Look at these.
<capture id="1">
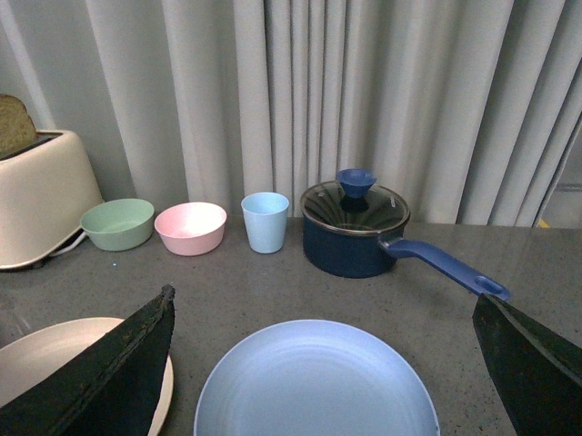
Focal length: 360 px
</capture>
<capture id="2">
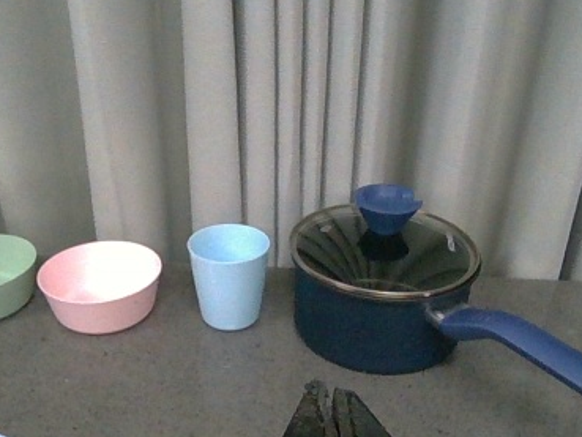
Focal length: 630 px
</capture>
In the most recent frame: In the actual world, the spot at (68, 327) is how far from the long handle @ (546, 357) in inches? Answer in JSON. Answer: {"value_in": 16.1}
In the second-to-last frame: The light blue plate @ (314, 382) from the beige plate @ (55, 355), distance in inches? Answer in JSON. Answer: {"value_in": 11.3}
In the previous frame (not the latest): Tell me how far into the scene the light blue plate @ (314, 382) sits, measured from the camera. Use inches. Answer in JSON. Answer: {"value_in": 15.1}
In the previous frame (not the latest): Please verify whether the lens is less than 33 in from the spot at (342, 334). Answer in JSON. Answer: {"value": true}
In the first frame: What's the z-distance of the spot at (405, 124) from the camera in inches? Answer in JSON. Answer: {"value_in": 23.6}
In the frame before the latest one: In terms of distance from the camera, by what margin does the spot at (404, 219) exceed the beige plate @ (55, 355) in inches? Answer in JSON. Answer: {"value_in": 4.8}
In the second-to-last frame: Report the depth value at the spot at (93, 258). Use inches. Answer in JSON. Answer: {"value_in": 22.8}
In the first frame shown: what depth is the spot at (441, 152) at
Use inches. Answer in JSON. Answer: {"value_in": 25.0}
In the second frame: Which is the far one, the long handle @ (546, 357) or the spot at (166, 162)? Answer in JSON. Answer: {"value": "spot at (166, 162)"}
